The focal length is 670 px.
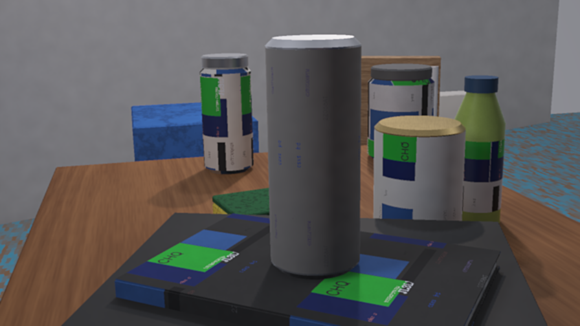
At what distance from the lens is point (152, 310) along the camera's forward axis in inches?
14.55

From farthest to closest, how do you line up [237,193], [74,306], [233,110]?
[233,110] > [237,193] > [74,306]

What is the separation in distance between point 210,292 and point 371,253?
0.108 m

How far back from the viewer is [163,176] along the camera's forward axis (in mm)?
827

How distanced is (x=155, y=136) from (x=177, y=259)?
57.17 inches

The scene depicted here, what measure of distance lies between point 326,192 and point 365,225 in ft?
0.478

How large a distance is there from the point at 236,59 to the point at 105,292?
1.499ft

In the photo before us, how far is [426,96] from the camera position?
2.792 feet

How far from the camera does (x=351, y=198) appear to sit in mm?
372

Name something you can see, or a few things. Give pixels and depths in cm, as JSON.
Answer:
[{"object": "bottle", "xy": [482, 149], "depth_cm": 60.5}, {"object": "jar", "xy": [226, 113], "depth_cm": 80.9}, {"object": "can", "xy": [419, 168], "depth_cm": 52.2}, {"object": "book", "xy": [267, 295], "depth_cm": 35.9}]

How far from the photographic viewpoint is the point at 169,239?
0.480 m

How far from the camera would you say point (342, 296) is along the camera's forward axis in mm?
356

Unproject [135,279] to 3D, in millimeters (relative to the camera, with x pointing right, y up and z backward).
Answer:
(-89, -67, -384)

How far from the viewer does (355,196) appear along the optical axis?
376 millimetres

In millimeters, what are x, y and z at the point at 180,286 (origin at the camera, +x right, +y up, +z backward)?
(-61, -69, -373)

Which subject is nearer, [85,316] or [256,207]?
[85,316]

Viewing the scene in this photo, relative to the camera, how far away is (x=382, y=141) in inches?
21.15

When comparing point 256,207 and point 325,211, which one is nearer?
point 325,211
